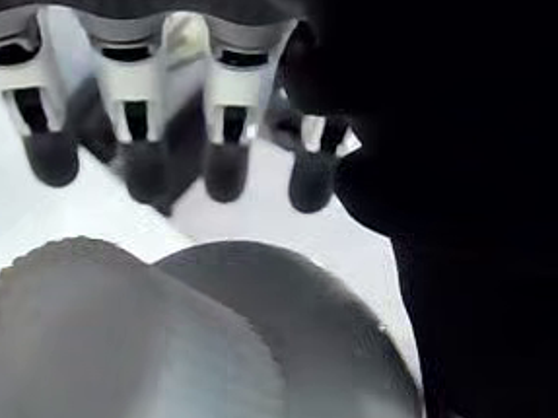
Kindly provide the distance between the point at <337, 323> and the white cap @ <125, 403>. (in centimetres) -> ~3.1 cm
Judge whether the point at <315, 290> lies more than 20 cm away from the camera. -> No
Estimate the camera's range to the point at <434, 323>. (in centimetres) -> Looks like 5.8 cm.
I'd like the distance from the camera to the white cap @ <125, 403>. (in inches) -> 1.9 in.
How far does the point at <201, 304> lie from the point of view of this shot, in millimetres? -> 59 mm or so.
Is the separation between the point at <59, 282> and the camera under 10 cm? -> Yes
